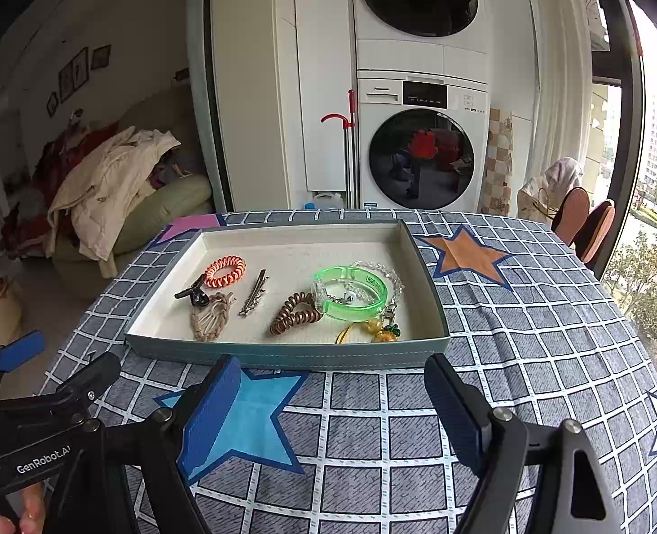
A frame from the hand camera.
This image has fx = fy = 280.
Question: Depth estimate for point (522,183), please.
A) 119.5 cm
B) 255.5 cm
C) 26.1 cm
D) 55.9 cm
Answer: A

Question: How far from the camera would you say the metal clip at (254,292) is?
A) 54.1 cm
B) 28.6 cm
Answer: B

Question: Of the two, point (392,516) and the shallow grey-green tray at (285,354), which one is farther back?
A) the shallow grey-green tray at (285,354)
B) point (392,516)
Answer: A

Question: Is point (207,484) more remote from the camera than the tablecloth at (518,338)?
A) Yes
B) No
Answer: B

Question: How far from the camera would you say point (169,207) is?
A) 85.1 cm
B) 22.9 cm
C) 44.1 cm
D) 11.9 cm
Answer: A

